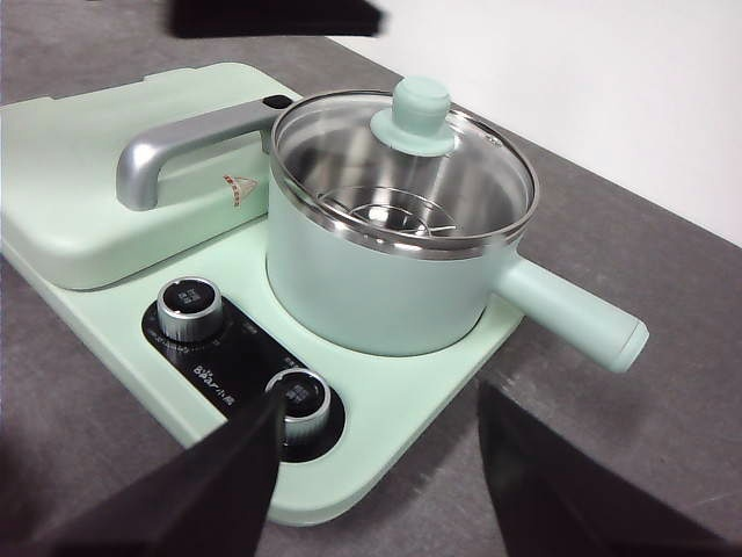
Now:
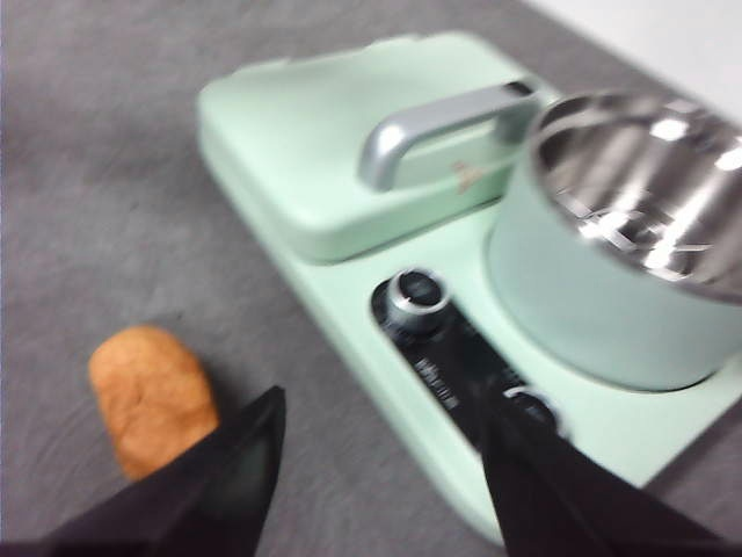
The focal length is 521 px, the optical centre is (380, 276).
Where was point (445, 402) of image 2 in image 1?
[225, 399]
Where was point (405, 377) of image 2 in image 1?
[179, 385]
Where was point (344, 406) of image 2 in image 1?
[135, 434]
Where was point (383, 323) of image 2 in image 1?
[157, 338]
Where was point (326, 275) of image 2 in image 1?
[92, 300]
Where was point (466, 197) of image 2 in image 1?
[243, 210]
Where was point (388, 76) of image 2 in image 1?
[159, 107]
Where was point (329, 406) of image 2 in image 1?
[118, 438]
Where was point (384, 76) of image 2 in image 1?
[154, 107]
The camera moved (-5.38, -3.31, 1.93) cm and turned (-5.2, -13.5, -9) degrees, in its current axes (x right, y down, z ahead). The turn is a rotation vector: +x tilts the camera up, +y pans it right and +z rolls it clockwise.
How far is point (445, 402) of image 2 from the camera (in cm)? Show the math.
Same point in image 1: (225, 399)
Lens distortion: small
Corrected for the turn = (225, 399) rotated by (5.2, 13.5, 9) degrees = (340, 331)
Shift in x = 340 − 445 = -105 px
Pixels from centre = 340 − 380 = -40 px
Depth = (focal length × move right − pixels from centre × move ahead) ÷ shift = (521 × (-5.38) − (-40) × 1.93) ÷ (-105) = (-2802.98 − (-77.2)) ÷ (-105) = -2725.78 ÷ (-105) = 26.0 cm
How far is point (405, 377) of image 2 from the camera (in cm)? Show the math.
Same point in image 1: (179, 385)
Lens distortion: small
Corrected for the turn = (179, 385) rotated by (5.2, 13.5, 9) degrees = (302, 310)
Shift in x = 302 − 405 = -103 px
Pixels from centre = 302 − 380 = -78 px
Depth = (focal length × move right − pixels from centre × move ahead) ÷ shift = (521 × (-5.38) − (-78) × 1.93) ÷ (-103) = (-2802.98 − (-150.54)) ÷ (-103) = -2652.44 ÷ (-103) = 25.8 cm
